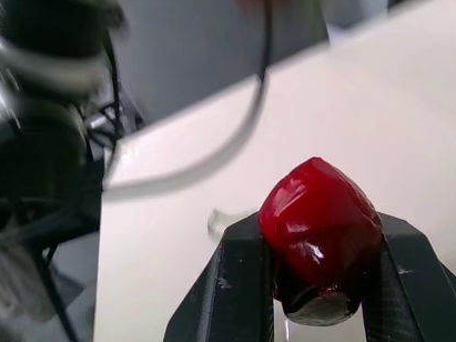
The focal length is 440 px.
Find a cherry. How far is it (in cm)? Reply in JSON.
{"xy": [317, 223], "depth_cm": 7.4}
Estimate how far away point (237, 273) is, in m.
0.07
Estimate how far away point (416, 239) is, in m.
0.08
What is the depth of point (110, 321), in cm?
35.2
